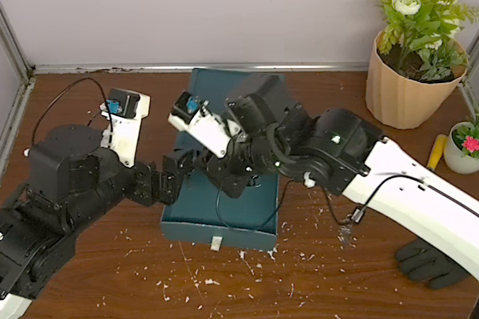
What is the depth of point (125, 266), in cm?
90.2
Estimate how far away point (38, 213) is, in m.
0.490
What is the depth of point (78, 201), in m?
0.510
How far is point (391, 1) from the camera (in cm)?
93.7
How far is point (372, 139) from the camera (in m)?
0.483
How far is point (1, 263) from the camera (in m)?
0.444
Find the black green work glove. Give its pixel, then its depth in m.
(418, 255), 0.894 m
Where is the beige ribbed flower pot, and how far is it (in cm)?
(396, 101), 101.6 cm
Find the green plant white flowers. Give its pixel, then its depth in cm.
(424, 11), 91.4 cm
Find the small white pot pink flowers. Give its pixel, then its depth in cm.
(469, 149), 93.2 cm
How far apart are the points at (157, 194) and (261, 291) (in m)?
0.386
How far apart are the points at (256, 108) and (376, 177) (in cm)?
14.2
